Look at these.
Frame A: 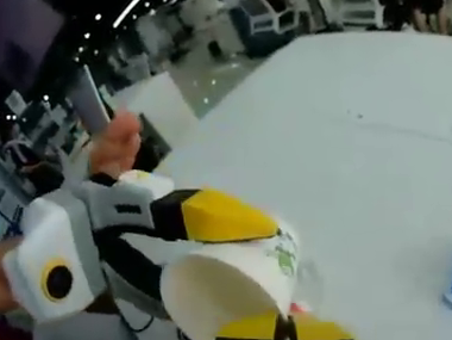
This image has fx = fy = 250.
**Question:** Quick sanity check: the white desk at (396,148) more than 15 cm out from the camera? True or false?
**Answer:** True

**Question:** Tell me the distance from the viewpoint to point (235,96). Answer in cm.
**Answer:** Its depth is about 83.0 cm.

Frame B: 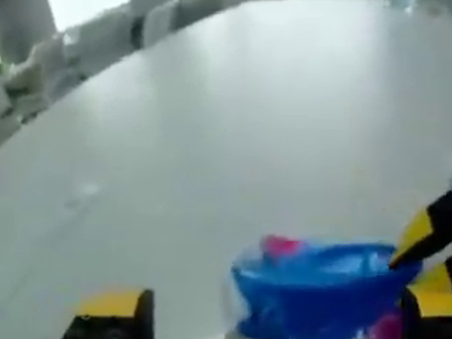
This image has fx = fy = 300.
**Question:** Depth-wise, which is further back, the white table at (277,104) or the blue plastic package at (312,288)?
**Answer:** the white table

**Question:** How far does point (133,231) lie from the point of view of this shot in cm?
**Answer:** Looks like 32.2 cm.

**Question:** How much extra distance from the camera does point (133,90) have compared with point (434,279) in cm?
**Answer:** by 58.5 cm

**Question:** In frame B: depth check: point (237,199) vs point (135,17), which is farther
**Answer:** Point (135,17) is further.

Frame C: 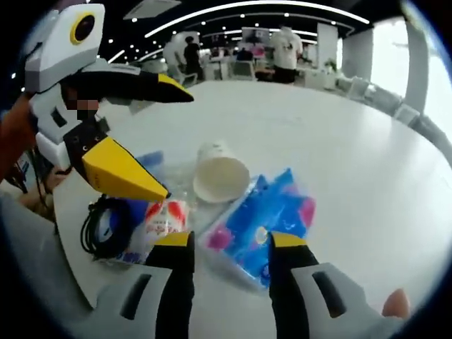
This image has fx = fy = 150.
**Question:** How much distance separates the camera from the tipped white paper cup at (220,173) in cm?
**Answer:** I'd say 18.4 cm.

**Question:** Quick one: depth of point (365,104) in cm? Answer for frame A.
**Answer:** About 47.7 cm from the camera.

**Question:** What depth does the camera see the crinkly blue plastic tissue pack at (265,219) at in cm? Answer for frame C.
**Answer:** The camera is 14.9 cm from the crinkly blue plastic tissue pack at (265,219).

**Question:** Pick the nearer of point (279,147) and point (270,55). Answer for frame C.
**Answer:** Going with point (279,147).

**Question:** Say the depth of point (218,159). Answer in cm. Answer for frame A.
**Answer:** The depth is 60.4 cm.

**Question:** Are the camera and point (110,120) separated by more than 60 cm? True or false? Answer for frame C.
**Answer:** True

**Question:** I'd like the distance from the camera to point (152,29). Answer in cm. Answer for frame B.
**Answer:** Depth: 115.2 cm.

